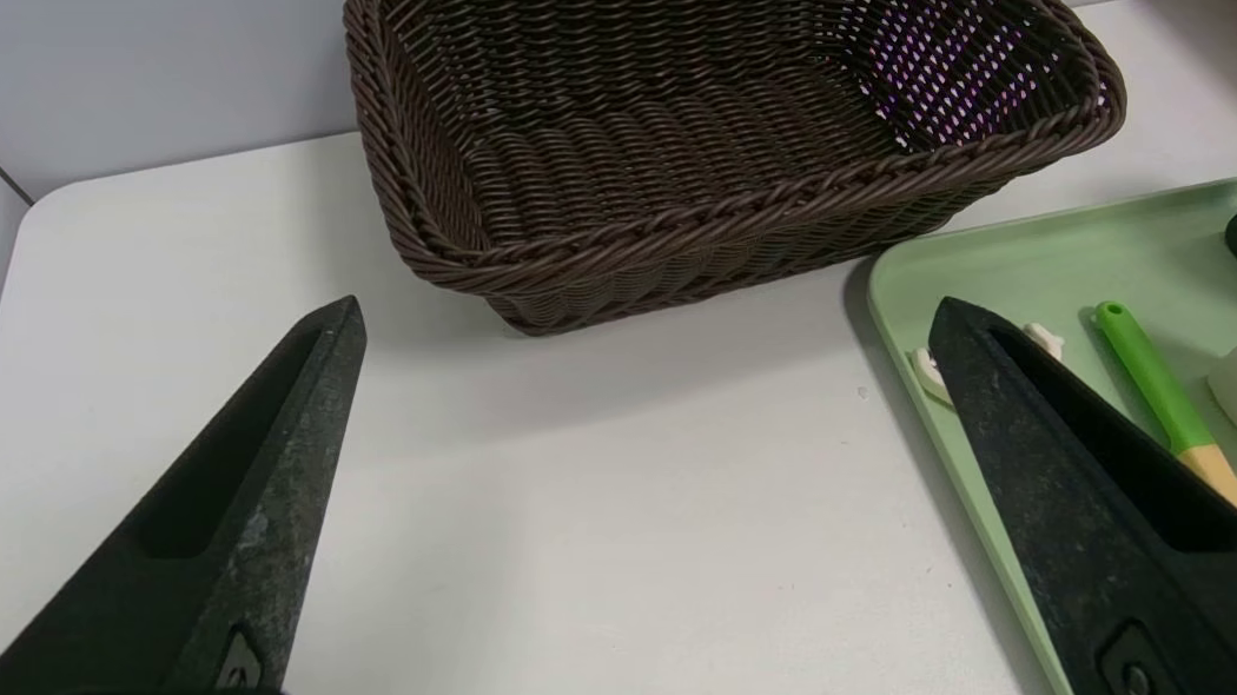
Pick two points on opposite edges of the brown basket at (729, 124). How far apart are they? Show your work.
Actual size ≈ 30.0 cm
Edge pixels: (370, 168), (1068, 6)
Size in the image = √((1068 - 370)² + (168 - 6)²) = 717 px
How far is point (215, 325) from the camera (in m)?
0.381
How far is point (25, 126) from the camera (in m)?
0.406
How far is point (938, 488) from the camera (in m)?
0.316
